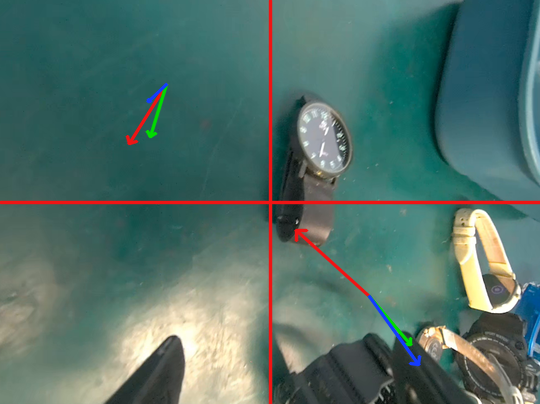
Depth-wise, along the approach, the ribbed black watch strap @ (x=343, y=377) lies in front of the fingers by 1.4 centimeters.
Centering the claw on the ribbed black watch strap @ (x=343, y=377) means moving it 2.6 centimeters right and 5.3 centimeters down.
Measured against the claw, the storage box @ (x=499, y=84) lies right.
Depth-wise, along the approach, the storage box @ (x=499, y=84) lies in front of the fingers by 10.3 centimeters.
